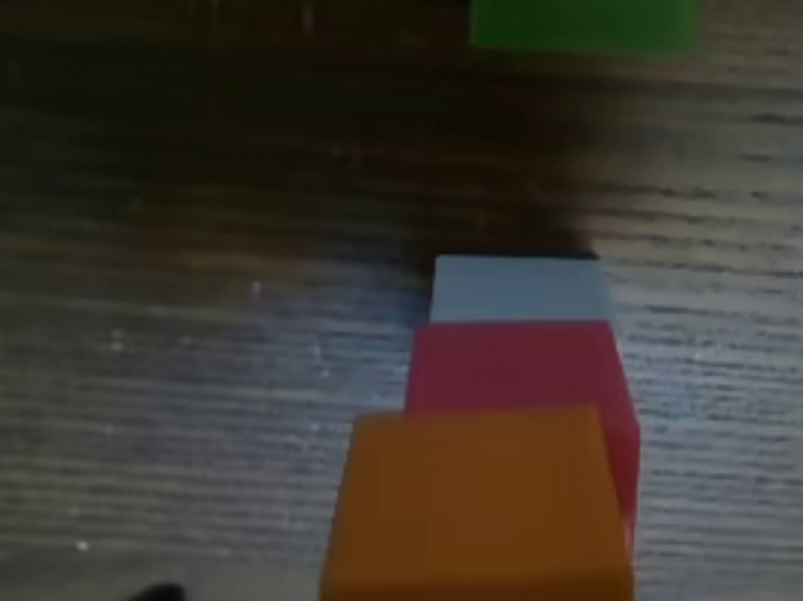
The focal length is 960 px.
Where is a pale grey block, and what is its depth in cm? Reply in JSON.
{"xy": [493, 288], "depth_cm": 14.1}
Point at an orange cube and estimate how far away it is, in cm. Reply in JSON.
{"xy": [478, 575], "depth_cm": 7.7}
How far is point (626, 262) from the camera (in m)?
0.150
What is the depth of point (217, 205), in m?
0.145
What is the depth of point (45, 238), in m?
0.145
